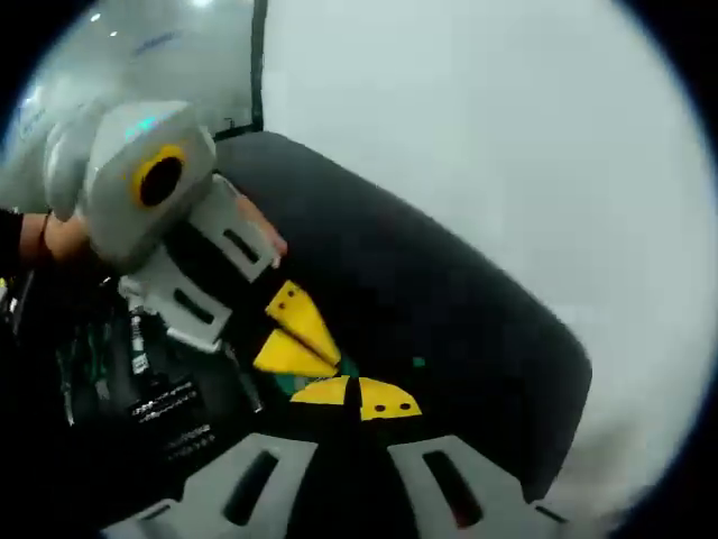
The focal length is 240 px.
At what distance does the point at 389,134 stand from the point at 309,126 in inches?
12.48

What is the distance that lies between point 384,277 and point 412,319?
5.9 centimetres

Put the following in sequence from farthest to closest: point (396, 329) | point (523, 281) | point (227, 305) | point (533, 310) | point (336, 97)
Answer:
point (336, 97) → point (523, 281) → point (533, 310) → point (396, 329) → point (227, 305)

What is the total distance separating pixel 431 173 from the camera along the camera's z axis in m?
0.351

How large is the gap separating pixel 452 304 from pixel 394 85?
36.8cm

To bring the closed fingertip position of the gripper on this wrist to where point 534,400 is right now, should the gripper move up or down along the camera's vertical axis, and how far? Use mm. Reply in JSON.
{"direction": "down", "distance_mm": 76}

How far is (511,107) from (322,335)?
330mm

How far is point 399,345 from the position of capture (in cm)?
19.8

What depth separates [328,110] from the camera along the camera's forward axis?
1.578ft

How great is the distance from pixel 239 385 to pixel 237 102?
1.069 metres

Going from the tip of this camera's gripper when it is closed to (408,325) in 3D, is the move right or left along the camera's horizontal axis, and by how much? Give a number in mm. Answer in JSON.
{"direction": "right", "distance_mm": 38}

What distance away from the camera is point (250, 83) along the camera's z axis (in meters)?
0.691

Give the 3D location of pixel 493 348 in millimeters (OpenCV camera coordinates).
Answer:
(138, 81, 202)

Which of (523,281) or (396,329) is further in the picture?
(523,281)

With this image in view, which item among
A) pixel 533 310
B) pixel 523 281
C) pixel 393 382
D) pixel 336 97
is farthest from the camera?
pixel 336 97

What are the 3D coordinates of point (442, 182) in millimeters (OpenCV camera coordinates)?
(137, -137, 341)

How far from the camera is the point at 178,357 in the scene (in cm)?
14.5

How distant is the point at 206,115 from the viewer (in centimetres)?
68.6

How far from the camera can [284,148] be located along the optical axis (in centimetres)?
61.0

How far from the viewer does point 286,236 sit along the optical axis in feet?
0.961

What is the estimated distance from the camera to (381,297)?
0.238m

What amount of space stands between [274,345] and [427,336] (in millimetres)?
149

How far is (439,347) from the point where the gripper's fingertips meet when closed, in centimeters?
9.8

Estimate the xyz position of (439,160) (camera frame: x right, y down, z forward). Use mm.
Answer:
(130, -171, 327)

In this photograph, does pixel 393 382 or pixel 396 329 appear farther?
pixel 396 329

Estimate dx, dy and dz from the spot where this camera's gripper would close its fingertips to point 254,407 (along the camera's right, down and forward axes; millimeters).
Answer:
(-82, 40, 5)

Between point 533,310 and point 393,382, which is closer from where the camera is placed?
point 393,382
